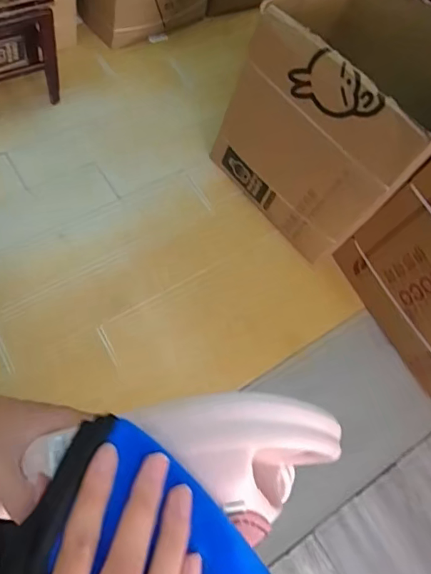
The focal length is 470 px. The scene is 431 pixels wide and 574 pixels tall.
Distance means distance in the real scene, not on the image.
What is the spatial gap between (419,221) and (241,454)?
1.386 m

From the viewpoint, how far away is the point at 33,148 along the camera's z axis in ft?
6.166

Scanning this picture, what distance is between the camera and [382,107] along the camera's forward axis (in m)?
1.295

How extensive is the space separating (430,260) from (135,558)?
1.445 m

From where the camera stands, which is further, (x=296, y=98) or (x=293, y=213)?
(x=293, y=213)

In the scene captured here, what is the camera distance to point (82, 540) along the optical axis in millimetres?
275

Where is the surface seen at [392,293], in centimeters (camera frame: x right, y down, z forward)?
(58.5, 0.1, 175.6)

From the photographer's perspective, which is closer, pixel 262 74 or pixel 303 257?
pixel 262 74

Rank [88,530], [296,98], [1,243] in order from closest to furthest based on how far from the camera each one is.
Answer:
[88,530]
[296,98]
[1,243]

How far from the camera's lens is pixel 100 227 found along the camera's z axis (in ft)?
5.939

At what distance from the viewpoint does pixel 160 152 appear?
1.982 meters

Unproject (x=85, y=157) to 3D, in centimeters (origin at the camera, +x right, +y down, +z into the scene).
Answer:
(-56.1, -56.3, 190.0)

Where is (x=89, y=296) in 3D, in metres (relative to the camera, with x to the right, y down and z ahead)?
(-0.466, 0.027, 1.686)

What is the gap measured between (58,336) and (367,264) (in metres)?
1.142

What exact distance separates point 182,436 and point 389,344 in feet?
5.424

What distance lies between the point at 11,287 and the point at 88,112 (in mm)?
891

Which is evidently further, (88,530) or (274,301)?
(274,301)

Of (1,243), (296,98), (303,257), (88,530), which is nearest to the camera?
(88,530)

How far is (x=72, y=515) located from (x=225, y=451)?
9.8cm

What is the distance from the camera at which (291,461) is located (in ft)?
1.271

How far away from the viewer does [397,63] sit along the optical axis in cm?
164.8

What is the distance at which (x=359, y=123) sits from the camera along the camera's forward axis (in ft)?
4.523

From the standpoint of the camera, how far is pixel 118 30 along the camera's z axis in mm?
2135
